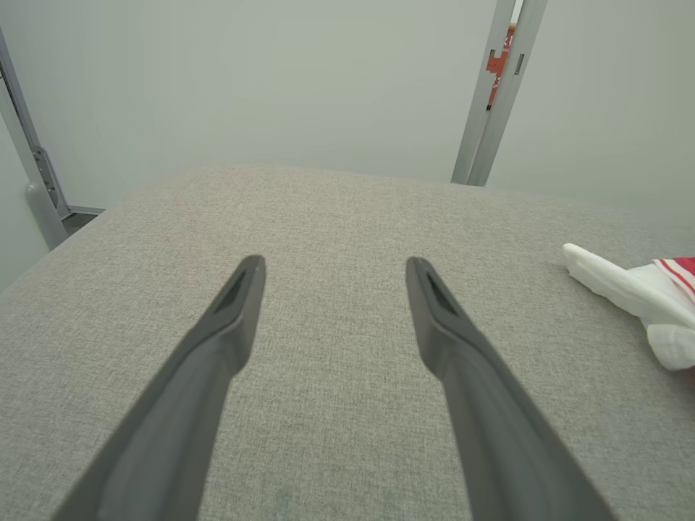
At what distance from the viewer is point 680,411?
0.212 m

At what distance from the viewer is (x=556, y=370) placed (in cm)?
22.6

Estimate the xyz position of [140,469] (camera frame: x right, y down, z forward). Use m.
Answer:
(-0.033, 0.033, 0.054)

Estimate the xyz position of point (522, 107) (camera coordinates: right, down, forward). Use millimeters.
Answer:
(334, -293, 682)

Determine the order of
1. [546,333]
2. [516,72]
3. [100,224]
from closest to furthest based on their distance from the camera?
[546,333] < [100,224] < [516,72]

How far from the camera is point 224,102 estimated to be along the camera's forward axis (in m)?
0.701

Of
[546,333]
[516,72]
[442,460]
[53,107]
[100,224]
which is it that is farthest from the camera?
[53,107]

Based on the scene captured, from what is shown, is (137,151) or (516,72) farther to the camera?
(137,151)

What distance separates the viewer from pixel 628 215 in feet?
1.379

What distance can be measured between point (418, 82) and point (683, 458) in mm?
650

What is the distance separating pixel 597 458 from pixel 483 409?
181 millimetres

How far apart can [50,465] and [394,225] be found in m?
0.297

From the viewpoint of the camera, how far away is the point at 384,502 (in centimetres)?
16.7

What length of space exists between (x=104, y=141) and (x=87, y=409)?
0.792m

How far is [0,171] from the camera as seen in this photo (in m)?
0.538

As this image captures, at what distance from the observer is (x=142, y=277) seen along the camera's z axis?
0.867 ft

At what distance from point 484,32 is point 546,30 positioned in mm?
104

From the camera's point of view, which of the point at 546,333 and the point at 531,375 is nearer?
the point at 531,375

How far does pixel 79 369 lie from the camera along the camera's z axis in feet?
0.655

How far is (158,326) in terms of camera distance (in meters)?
0.227

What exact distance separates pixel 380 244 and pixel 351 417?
159mm

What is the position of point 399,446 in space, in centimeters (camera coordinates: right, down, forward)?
(2.7, 9.5, 18.5)

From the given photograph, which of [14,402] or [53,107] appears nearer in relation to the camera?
[14,402]
